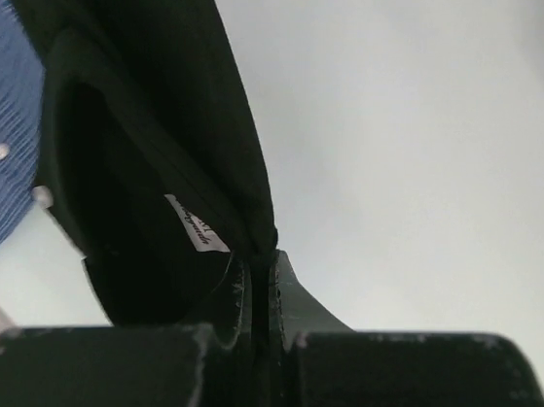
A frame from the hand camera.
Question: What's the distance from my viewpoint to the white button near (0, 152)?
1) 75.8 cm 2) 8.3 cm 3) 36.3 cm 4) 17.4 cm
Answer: 3

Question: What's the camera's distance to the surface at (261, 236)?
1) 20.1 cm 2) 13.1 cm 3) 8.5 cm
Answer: 2

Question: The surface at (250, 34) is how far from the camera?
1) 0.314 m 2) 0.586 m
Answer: 1

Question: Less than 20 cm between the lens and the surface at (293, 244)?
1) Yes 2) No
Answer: 2

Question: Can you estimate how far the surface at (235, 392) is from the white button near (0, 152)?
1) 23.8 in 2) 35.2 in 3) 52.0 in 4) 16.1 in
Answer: 4

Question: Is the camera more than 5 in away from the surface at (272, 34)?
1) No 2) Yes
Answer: 2

